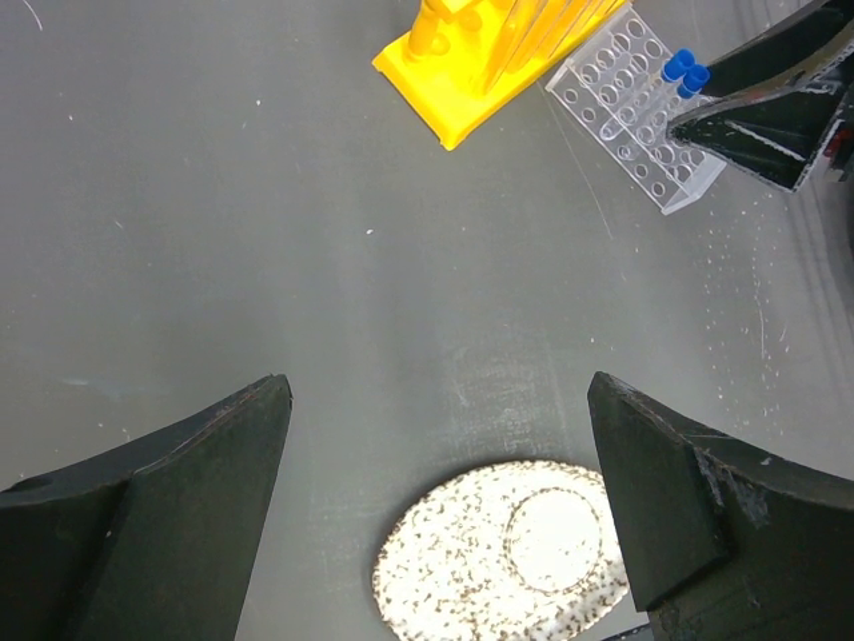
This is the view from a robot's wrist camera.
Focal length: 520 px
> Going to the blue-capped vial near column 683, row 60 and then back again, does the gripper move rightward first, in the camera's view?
yes
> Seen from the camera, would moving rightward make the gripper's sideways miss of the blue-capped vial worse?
no
